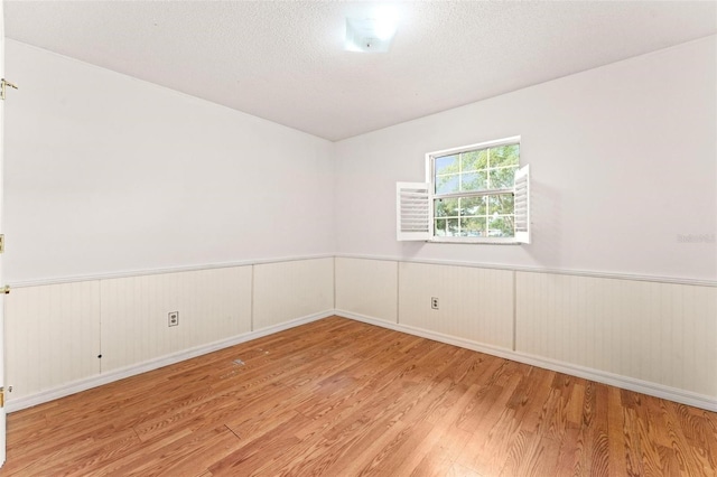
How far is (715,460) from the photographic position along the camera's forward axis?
1.58 m

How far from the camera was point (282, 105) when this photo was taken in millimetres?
3121

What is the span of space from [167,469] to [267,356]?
1.38 meters

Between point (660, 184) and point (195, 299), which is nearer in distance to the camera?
point (660, 184)

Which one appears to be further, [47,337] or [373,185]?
[373,185]

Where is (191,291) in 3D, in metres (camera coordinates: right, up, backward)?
(-1.60, -0.51, -2.88)

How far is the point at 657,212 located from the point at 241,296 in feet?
12.2

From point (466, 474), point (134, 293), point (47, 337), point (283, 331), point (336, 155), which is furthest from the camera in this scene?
point (336, 155)

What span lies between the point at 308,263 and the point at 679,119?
144 inches

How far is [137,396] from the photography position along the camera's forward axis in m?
2.19

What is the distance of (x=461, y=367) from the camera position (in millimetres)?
2668

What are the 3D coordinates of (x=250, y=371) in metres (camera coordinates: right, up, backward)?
(-0.93, -1.15, -2.60)

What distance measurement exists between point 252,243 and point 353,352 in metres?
1.63

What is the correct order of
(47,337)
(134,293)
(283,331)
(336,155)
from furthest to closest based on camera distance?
1. (336,155)
2. (283,331)
3. (134,293)
4. (47,337)

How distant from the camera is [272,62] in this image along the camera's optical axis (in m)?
2.31

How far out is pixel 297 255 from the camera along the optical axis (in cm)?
389

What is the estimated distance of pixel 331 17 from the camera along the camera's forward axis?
72.5 inches

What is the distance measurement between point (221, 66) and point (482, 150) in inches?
98.8

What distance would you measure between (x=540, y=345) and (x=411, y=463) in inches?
68.8

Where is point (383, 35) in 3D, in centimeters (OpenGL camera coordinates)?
(16, 131, -194)

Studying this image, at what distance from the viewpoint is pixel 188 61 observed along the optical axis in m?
2.29

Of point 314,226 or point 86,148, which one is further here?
point 314,226

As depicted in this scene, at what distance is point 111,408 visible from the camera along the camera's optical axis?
2045 mm
